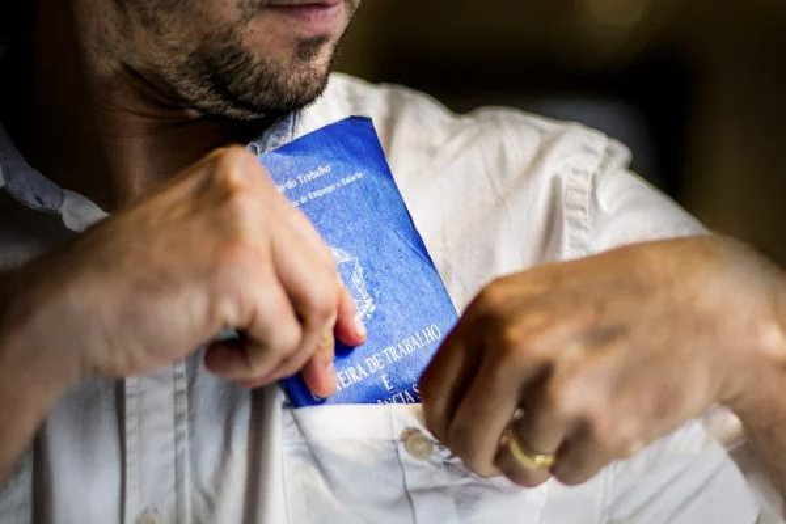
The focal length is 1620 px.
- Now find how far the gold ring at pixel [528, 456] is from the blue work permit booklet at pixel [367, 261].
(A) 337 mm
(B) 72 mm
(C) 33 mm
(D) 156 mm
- (D)
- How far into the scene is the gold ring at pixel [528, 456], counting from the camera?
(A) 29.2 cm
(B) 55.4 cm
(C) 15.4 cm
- (B)
